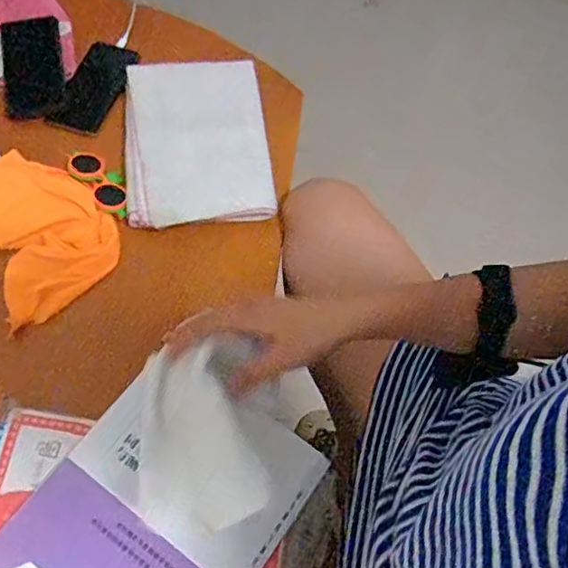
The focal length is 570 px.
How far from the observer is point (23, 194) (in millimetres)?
662

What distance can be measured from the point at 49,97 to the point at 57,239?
0.221m

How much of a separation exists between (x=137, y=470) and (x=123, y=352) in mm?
168

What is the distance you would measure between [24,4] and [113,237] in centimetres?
36.6

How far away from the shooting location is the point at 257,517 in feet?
1.712

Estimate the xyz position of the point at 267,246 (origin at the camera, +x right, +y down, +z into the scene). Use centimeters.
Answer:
(-2.1, -4.6, 70.2)

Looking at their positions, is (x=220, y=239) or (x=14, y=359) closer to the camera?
(x=14, y=359)

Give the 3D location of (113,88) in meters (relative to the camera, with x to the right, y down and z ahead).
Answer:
(-0.222, -0.255, 0.740)

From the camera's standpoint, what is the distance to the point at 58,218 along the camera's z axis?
0.664 meters

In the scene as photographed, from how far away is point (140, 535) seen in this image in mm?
511

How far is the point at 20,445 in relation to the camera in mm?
547

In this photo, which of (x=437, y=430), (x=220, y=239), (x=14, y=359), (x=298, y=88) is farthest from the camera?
(x=298, y=88)

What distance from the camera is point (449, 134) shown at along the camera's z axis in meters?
0.678

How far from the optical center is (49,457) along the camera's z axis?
54.2 cm

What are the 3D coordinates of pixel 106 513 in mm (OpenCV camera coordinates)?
(-162, 209, 518)

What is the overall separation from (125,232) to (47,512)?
1.011 feet

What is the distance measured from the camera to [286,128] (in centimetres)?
83.3

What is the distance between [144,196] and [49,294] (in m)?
0.155

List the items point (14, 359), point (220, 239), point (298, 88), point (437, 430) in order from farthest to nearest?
point (298, 88) > point (220, 239) > point (14, 359) > point (437, 430)

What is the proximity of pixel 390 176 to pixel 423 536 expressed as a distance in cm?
52.3

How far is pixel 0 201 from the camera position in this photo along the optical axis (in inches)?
25.84

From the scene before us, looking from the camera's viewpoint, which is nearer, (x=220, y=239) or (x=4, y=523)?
(x=4, y=523)

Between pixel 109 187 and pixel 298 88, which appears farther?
pixel 298 88
